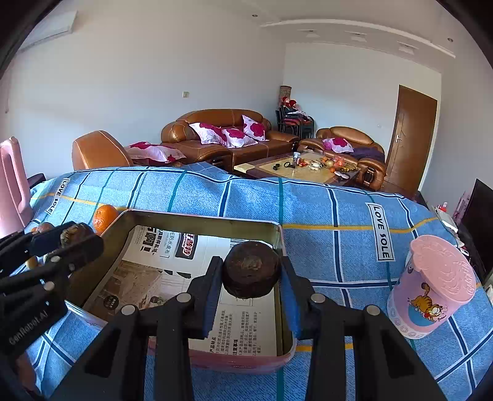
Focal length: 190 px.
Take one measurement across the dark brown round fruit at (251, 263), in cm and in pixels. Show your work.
True span ~ 3.6 cm
Opposite edges: (251, 240), (251, 298)
Span in pixels = 298 - 240 = 58 px
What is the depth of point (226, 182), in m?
0.288
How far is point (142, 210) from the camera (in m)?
0.215
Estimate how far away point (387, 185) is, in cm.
302.2
